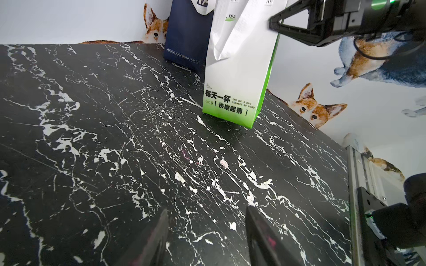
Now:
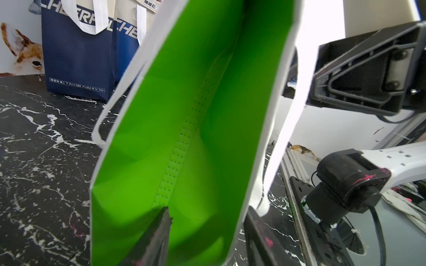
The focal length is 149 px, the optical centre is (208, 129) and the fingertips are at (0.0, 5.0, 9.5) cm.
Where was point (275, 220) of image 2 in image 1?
[329, 214]
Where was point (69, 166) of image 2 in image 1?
[178, 114]
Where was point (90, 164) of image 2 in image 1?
[189, 117]
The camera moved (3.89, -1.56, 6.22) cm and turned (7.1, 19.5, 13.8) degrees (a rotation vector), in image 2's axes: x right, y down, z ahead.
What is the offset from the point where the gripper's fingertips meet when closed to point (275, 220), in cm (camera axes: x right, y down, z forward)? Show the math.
Match in image 1: (329, 214)
Lens distortion: small
With the camera's turn undone = (329, 214) rotated by (-7.1, -19.5, -13.8) degrees = (281, 197)
Parallax in y = 197 − 220 = -23 px
Pixels from centre = 197 − 129 = 68 px
Depth = (focal length × move down − pixels from centre × move ahead) ÷ parallax = (149 × (-1.56) − 68 × 6.22) ÷ (-23) = (-232.44 − 422.96) ÷ (-23) = -655.4 ÷ (-23) = 28.5 cm
Right of the camera ≈ 12.9 cm
Down from the camera ≈ 16.4 cm
Offset = (right, down, depth) − fingertips = (12.9, 16.4, 28.5) − (0.0, 5.0, 9.5) = (12.9, 11.4, 19.0) cm
Between the fingers? no
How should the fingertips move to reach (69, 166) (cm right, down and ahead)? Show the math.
Match in image 1: (178, 114)
Lens distortion: small
With the camera's turn undone = (178, 114) rotated by (-7.1, -19.5, -13.8) degrees = (119, 147)
Parallax in x = 119 − 69 = 50 px
Pixels from centre = 119 − 208 = -89 px
Depth = (focal length × move right − pixels from centre × move ahead) ÷ parallax = (149 × 3.89 − (-89) × 6.22) ÷ 50 = (579.61 − (-553.58)) ÷ 50 = 1133.19 ÷ 50 = 22.7 cm
Right of the camera ≈ -21.3 cm
Down from the camera ≈ 5.2 cm
Offset = (right, down, depth) − fingertips = (-21.3, 5.2, 22.7) − (0.0, 5.0, 9.5) = (-21.3, 0.2, 13.2) cm
Between the fingers? no
